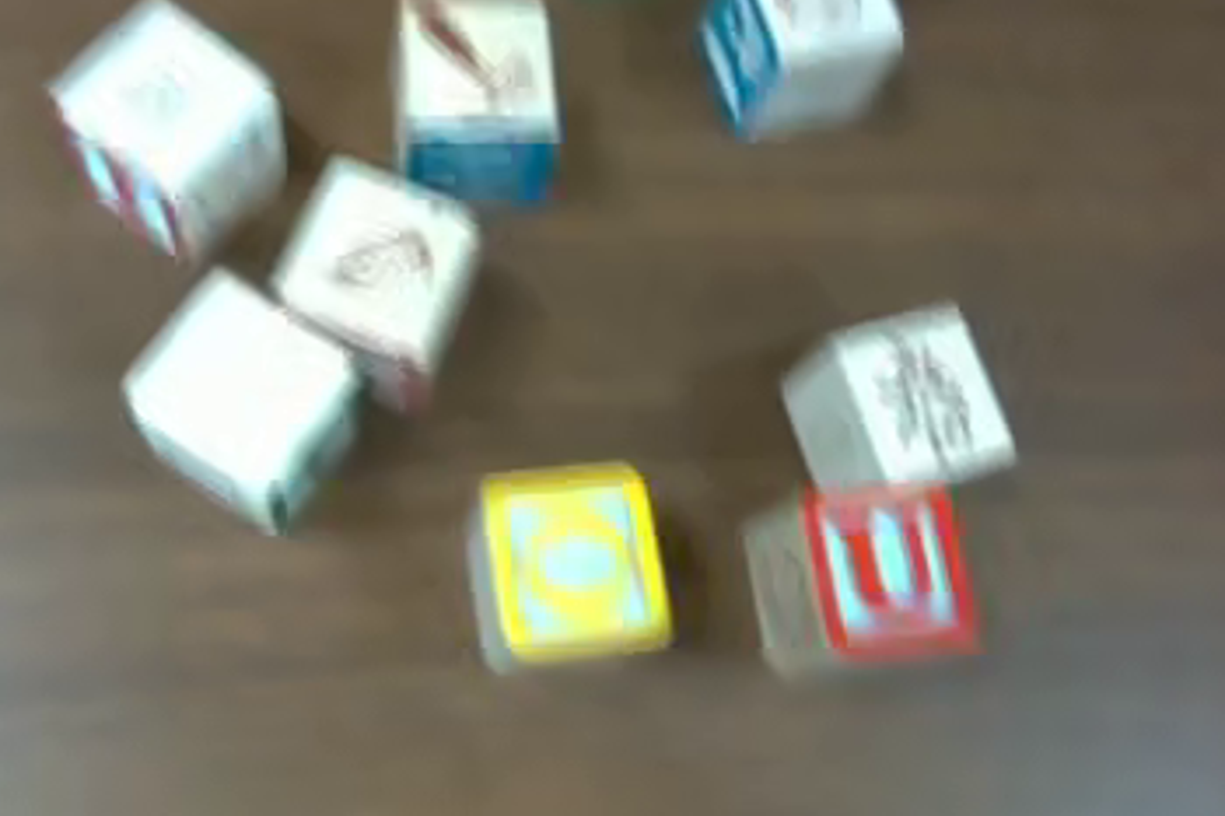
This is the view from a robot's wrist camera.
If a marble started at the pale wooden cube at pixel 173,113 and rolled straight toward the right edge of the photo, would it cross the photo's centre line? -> yes
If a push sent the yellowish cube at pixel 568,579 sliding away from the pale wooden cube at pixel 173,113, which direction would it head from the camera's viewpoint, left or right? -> right
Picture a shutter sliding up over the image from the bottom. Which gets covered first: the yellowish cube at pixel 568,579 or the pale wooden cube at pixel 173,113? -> the yellowish cube
